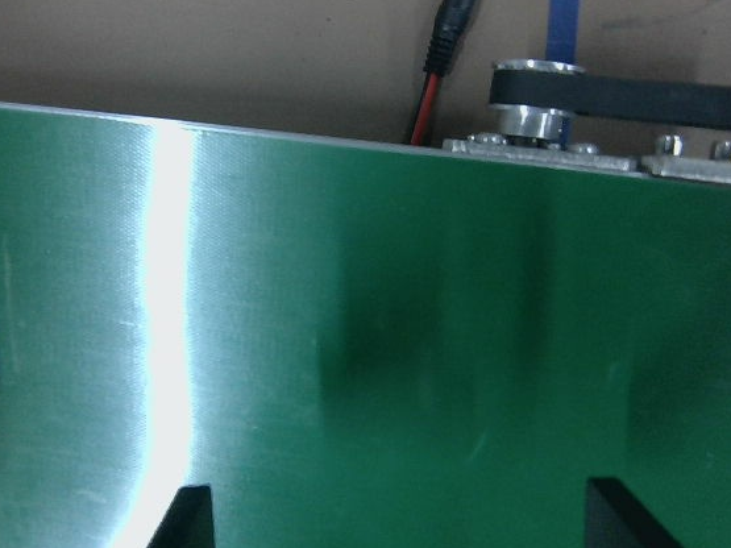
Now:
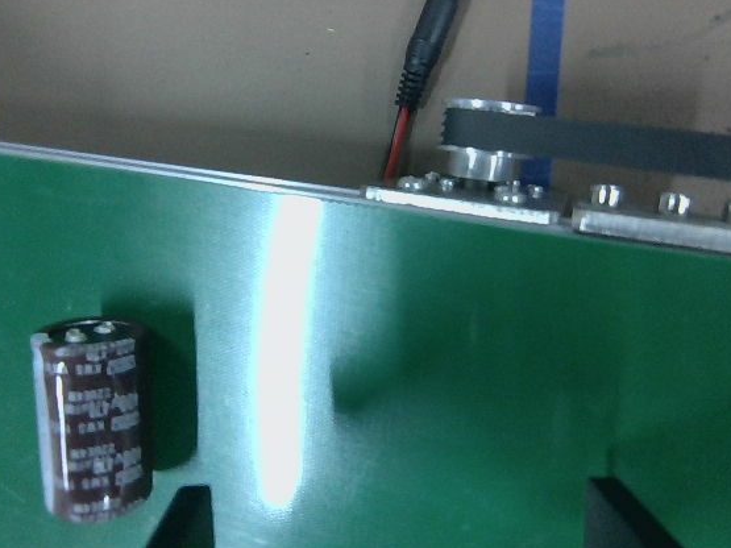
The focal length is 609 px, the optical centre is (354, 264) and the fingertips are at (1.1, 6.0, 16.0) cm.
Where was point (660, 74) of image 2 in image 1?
[665, 45]
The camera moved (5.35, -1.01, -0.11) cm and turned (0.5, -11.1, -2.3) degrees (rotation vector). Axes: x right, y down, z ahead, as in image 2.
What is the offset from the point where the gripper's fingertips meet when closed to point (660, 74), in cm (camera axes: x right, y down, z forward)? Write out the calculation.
In image 1: (665, 45)
Lens distortion: small
Without the rotation = (665, 45) rotated by (-0.5, 11.1, 2.3) degrees = (841, 39)
Shift in x = 841 - 660 = 181 px
Pixels from centre = 841 - 354 = 487 px
Depth = (focal length * move right - pixels from centre * move ahead) / shift = (609 * 5.35 - 487 * (-0.11)) / 181 = (3258.15 - (-53.57)) / 181 = 3311.72 / 181 = 18.3 cm
Right of the camera = (x - centre x) * depth / focal length = (660 - 354) * 18.3 / 609 = 9.2 cm
Down from the camera = (y - centre y) * depth / focal length = (74 - 264) * 18.3 / 609 = -5.7 cm
Offset = (right, down, depth) - fingertips = (9.2, -5.7, 18.3) - (1.1, 6.0, 16.0) = (8.1, -11.7, 2.3) cm
Is that point where the fingertips would close? no
